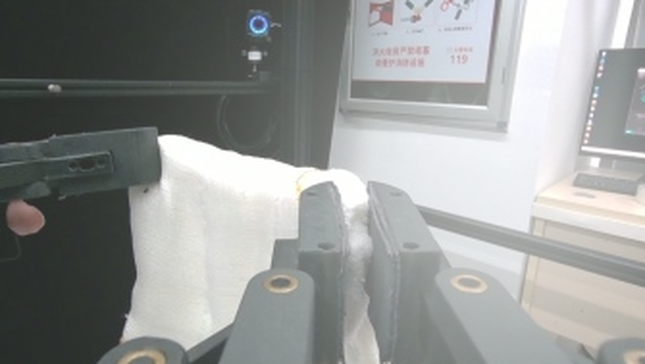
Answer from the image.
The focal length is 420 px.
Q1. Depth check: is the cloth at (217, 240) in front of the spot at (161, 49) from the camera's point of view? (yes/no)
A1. yes

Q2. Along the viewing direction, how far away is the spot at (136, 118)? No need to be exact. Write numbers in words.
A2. one hundred twenty centimetres

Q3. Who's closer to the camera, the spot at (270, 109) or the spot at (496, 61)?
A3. the spot at (496, 61)

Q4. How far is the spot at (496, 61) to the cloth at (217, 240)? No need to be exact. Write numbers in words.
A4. one hundred twenty-three centimetres

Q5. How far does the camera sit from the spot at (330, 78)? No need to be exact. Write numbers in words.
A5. one hundred thirty-six centimetres

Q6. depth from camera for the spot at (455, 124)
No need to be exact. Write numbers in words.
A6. one hundred thirty-four centimetres

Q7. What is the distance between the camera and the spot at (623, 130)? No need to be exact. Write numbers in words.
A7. one hundred thirty-nine centimetres

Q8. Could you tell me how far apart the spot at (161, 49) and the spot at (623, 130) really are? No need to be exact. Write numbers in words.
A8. one hundred forty-nine centimetres

